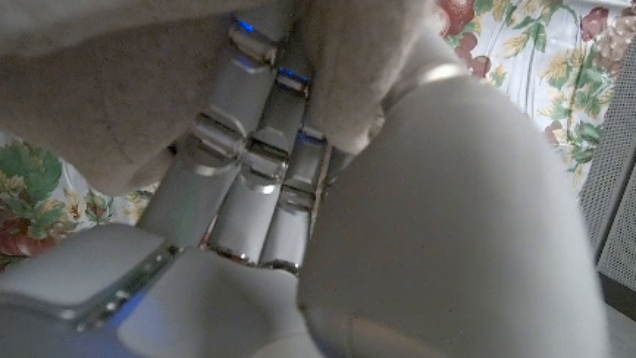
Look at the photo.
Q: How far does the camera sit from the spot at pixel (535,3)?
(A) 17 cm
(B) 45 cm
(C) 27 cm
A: B
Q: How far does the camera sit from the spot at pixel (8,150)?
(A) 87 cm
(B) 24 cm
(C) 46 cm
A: C
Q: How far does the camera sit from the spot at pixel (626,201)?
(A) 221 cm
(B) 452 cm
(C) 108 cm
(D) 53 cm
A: C
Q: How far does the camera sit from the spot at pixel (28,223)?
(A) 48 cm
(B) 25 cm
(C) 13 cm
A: A
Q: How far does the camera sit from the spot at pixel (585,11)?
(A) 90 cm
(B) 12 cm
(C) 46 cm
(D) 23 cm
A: C
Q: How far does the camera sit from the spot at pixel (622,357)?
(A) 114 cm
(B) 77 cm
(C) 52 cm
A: B
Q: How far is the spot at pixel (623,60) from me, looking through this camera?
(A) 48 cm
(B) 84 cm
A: A
